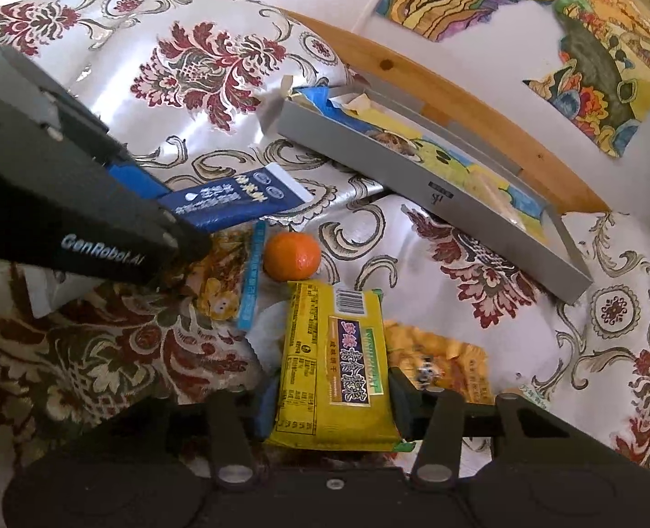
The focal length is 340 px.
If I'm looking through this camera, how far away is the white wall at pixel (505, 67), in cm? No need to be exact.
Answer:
I'd say 47 cm.
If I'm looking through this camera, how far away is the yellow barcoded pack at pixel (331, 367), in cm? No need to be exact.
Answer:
I'd say 13 cm.
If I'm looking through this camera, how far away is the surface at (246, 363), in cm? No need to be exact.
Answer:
I'd say 17 cm.
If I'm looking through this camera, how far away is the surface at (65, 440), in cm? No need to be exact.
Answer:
I'd say 7 cm.
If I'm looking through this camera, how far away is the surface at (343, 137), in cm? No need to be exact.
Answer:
I'd say 29 cm.
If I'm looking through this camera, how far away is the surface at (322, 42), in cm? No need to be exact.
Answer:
I'd say 44 cm.
